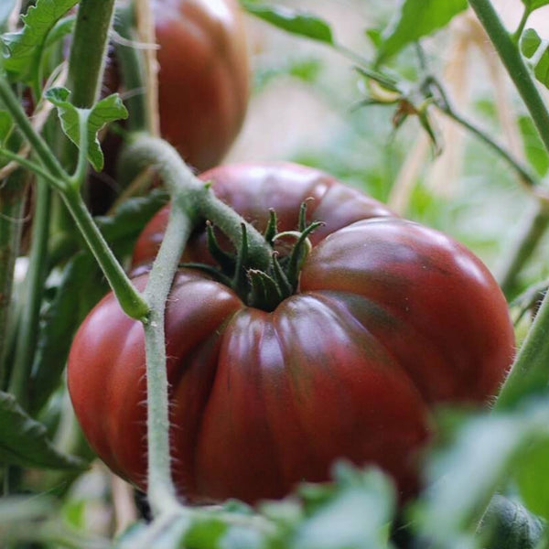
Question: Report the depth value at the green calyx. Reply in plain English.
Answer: Seen from the camera, the green calyx lies at a depth of 31.6 cm.

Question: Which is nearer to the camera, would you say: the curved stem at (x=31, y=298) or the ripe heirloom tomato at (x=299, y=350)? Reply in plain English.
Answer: Looking at the curved stem at (x=31, y=298) and the ripe heirloom tomato at (x=299, y=350), what sits nearer the lens is the ripe heirloom tomato.

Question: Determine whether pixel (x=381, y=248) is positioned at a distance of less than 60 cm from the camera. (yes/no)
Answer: Yes

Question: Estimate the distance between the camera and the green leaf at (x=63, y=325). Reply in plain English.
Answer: The picture puts the green leaf at (x=63, y=325) at a depth of 37.6 cm.

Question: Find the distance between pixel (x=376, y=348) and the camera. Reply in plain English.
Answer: In camera coordinates, pixel (x=376, y=348) has a depth of 30.0 cm.

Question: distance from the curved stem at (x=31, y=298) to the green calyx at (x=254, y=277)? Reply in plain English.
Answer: The estimated distance from the green calyx at (x=254, y=277) to the curved stem at (x=31, y=298) is 8.5 cm.

